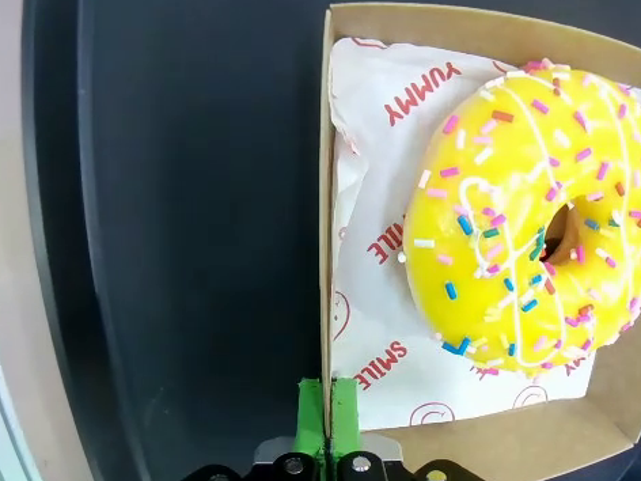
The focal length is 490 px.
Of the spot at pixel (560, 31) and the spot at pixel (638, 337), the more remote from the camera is the spot at pixel (638, 337).
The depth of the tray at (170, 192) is 0.14 metres.
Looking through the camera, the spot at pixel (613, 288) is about 0.12 metres away.
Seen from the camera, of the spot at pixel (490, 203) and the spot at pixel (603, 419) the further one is the spot at pixel (603, 419).
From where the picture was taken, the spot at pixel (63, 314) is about 0.14 metres away.
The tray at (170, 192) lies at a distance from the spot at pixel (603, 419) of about 0.18 metres.
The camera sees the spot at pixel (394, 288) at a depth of 0.14 metres.
